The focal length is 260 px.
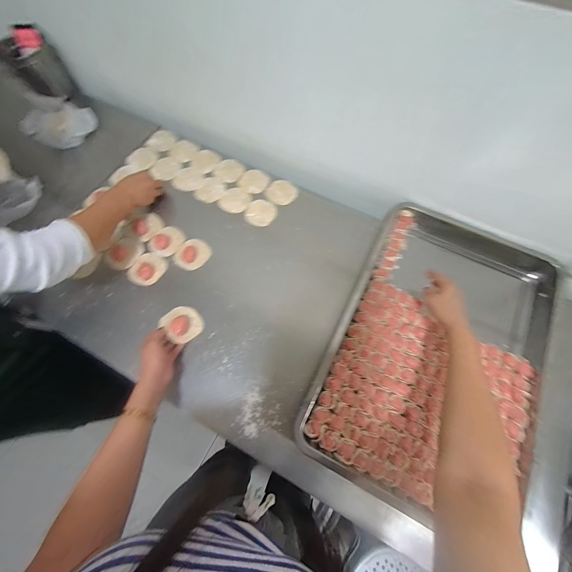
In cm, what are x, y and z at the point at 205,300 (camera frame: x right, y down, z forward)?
(-18.3, 3.4, 59.4)

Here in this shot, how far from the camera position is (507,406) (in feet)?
1.58

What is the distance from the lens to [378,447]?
45.9 centimetres

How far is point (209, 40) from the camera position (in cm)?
85.2

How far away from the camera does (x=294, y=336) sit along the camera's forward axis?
557 millimetres

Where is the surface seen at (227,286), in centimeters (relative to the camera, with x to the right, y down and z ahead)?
(-13.5, 0.1, 60.6)

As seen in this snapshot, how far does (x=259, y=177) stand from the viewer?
715 millimetres

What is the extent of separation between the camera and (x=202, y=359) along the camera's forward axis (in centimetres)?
54.4

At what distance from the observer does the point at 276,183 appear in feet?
2.33

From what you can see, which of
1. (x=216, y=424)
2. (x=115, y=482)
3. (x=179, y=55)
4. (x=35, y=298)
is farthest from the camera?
(x=179, y=55)

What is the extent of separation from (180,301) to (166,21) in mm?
895

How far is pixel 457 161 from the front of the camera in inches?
27.46

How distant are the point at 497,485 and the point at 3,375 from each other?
75.7 centimetres

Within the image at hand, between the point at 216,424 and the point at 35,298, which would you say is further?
the point at 35,298

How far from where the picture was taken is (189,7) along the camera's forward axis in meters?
0.81

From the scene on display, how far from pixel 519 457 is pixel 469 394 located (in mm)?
256

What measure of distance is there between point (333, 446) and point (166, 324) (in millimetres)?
395

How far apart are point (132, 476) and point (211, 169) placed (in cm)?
68.9

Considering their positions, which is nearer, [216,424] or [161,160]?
[216,424]

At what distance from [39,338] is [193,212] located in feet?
1.37

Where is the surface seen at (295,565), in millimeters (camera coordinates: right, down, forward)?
(8, 241, 225)

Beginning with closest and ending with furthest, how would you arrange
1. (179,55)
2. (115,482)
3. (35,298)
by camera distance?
(115,482) → (35,298) → (179,55)
